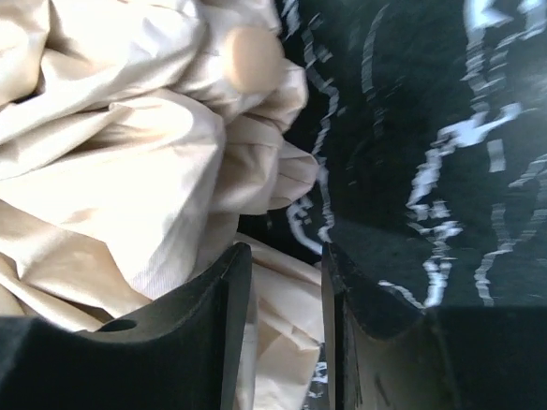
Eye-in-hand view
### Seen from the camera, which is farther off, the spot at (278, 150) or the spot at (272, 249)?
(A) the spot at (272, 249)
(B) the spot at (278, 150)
A

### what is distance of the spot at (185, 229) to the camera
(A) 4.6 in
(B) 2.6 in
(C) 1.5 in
A

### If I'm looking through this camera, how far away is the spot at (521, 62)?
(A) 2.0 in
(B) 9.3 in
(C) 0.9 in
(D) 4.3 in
D

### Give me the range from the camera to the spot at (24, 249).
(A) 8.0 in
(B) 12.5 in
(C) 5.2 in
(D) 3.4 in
C

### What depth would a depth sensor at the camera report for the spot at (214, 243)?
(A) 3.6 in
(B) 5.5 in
B

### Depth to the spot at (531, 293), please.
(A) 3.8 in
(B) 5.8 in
B

